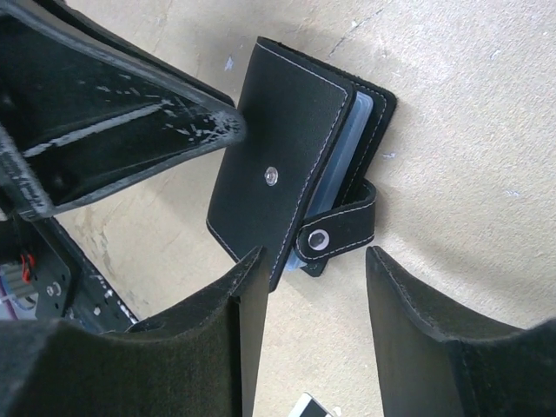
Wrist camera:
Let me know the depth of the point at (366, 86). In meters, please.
Approximately 0.167 meters.
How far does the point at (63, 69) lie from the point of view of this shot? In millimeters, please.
134 millimeters, roughly.
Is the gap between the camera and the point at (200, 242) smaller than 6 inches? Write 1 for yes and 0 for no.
0
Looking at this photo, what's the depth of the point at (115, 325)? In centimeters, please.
About 34.3 centimeters from the camera.
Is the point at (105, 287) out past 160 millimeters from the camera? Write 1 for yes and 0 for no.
1
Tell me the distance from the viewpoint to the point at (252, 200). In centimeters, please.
Depth: 18.3 centimeters.
